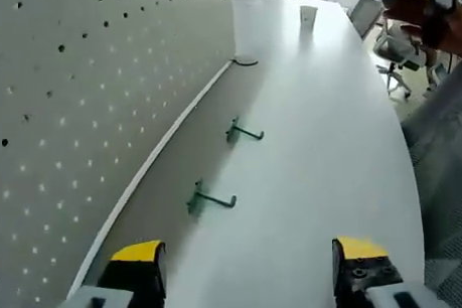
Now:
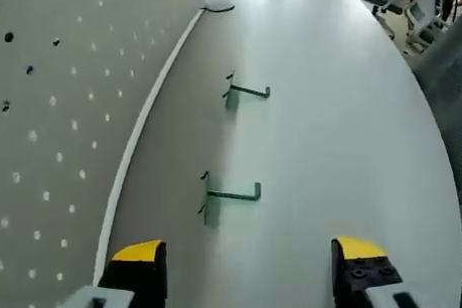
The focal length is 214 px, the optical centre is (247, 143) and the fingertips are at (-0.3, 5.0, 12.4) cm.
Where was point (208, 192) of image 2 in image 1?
[197, 192]
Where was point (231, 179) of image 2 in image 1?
[217, 190]
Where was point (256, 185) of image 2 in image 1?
[232, 197]
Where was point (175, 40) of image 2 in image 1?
[201, 86]
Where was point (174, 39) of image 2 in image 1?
[201, 85]
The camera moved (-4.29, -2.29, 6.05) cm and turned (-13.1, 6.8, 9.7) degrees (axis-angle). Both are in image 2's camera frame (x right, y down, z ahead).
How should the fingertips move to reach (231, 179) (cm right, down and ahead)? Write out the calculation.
Same point in image 1: (217, 190)
Lens distortion: small
Corrected for the turn = (217, 190) rotated by (13.1, -6.8, -9.7) degrees = (196, 147)
Parallax in x = 196 - 231 = -35 px
Pixels from centre = 196 - 247 = -51 px
Depth = (focal length · move right - pixels from centre · move ahead) / parallax = (214 · (-4.29) - (-51) · 6.05) / (-35) = (-918.06 - (-308.55)) / (-35) = -609.51 / (-35) = 17.4 cm
Right of the camera = (x - centre x) · depth / focal length = (231 - 247) · 17.4 / 214 = -1.3 cm
Down from the camera = (y - centre y) · depth / focal length = (179 - 143) · 17.4 / 214 = 2.9 cm
Offset = (right, down, depth) - fingertips = (-1.3, 2.9, 17.4) - (-0.3, 5.0, 12.4) = (-1.0, -2.1, 5.0) cm
Between the fingers? no
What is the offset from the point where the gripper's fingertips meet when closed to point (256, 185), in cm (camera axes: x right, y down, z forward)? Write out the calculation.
Same point in image 1: (232, 197)
Lens distortion: small
Corrected for the turn = (232, 197) rotated by (13.1, -6.8, -9.7) degrees = (212, 151)
Parallax in x = 212 - 256 = -44 px
Pixels from centre = 212 - 247 = -35 px
Depth = (focal length · move right - pixels from centre · move ahead) / parallax = (214 · (-4.29) - (-35) · 6.05) / (-44) = (-918.06 - (-211.75)) / (-44) = -706.31 / (-44) = 16.1 cm
Right of the camera = (x - centre x) · depth / focal length = (256 - 247) · 16.1 / 214 = 0.7 cm
Down from the camera = (y - centre y) · depth / focal length = (185 - 143) · 16.1 / 214 = 3.2 cm
Offset = (right, down, depth) - fingertips = (0.7, 3.2, 16.1) - (-0.3, 5.0, 12.4) = (1.0, -1.8, 3.7) cm
Between the fingers? no
